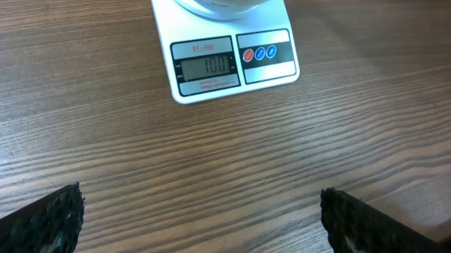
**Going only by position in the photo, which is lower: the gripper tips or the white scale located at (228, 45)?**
the gripper tips

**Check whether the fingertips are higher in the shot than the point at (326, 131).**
no

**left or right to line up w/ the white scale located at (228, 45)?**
right

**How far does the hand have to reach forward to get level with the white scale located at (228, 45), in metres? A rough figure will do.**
0.21

